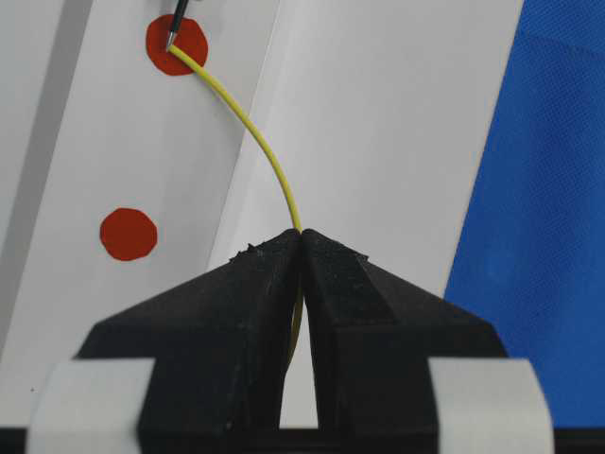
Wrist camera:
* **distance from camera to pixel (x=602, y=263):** 9.2 in.
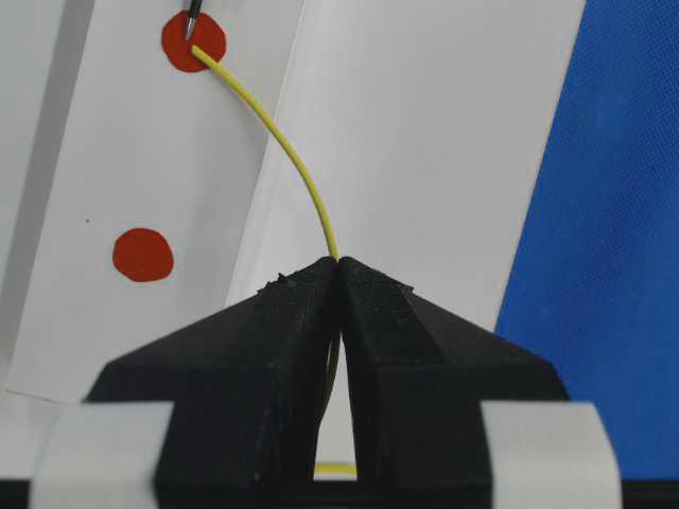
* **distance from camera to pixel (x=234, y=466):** 2.4 in.
